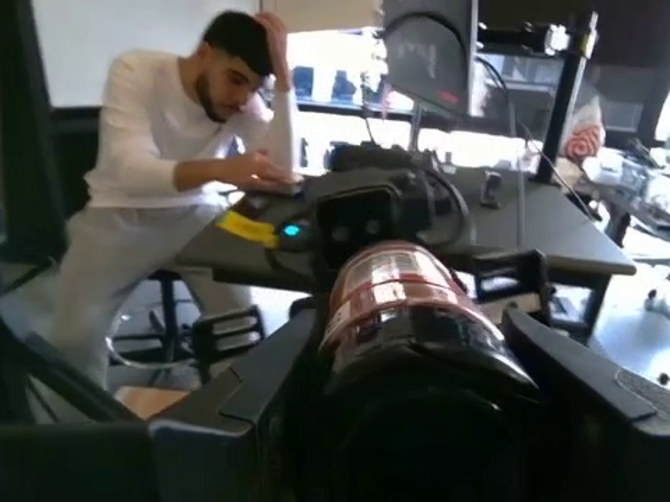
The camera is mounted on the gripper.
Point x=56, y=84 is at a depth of 197.4 cm.
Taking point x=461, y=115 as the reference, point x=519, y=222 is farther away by 11.9 cm.
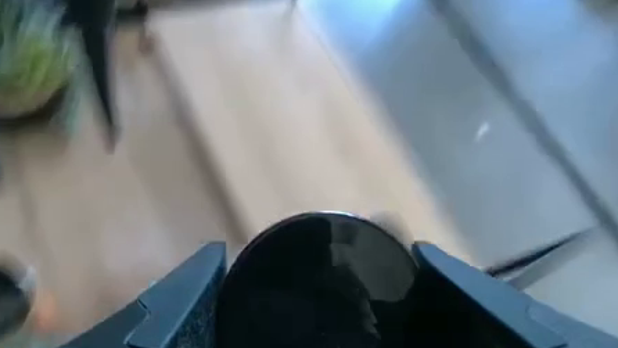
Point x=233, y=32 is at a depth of 49.7 cm.
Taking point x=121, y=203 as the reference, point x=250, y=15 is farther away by 10.8 cm.
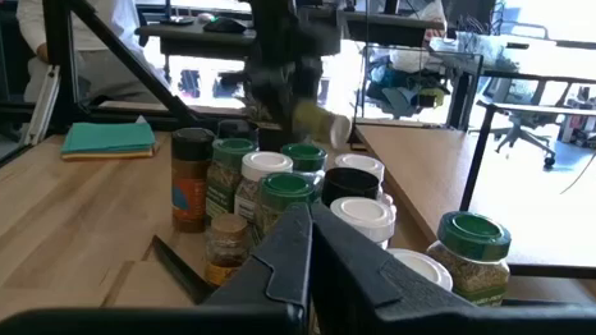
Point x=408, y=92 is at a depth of 296.5 cm.
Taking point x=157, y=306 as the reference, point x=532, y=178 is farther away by 25.0 cm.
